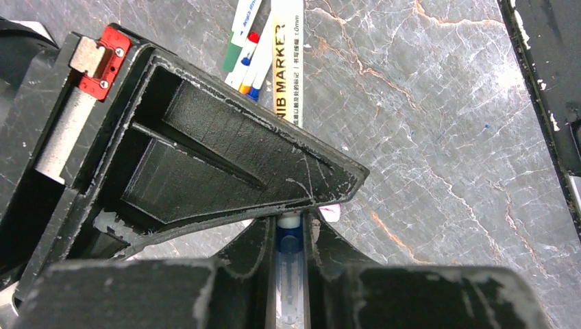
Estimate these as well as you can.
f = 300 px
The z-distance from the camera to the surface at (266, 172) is eleven centimetres.
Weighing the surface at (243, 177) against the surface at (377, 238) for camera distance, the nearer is the surface at (243, 177).
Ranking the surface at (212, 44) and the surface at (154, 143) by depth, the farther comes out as the surface at (212, 44).
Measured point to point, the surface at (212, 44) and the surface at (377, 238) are twenty-nine centimetres apart.
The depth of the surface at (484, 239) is twenty-nine centimetres.
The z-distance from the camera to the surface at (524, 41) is twenty-two centimetres.
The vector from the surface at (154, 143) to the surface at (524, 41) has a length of twenty-six centimetres.
